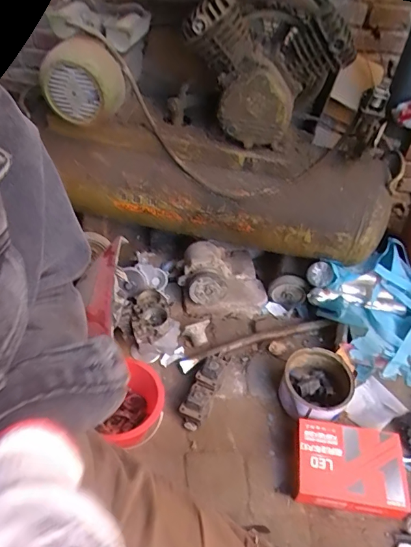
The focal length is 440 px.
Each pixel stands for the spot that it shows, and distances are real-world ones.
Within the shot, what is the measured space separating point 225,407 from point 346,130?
72.4cm

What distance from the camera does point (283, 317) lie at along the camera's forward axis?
3.892 ft

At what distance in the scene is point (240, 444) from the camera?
3.024 feet

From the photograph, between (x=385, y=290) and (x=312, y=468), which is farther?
(x=385, y=290)

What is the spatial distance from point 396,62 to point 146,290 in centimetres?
79.1

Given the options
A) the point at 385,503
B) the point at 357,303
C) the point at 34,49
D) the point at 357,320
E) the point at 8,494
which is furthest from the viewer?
the point at 34,49

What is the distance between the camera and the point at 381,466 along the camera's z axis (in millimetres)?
860

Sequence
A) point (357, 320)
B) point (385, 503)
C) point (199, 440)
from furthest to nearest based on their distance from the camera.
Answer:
1. point (357, 320)
2. point (199, 440)
3. point (385, 503)

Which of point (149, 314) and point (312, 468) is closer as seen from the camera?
point (312, 468)

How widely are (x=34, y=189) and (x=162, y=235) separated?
3.162 feet

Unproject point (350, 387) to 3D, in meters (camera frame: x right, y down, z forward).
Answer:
(0.319, 0.252, 0.961)

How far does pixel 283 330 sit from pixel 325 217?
30.6cm

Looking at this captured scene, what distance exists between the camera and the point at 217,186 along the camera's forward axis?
1.00 meters

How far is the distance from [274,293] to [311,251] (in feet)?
0.57

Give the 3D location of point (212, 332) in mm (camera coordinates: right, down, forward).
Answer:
(18, 154, 1130)

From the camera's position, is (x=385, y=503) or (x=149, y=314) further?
(x=149, y=314)

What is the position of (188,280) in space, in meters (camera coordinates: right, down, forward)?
(-0.044, 0.019, 1.121)

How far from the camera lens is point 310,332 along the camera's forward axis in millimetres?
1144

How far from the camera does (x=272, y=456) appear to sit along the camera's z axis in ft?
3.02

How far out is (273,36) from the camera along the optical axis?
92.6 centimetres

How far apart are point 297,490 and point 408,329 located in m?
0.52

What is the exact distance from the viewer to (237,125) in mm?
900

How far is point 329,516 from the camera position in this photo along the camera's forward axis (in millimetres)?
845
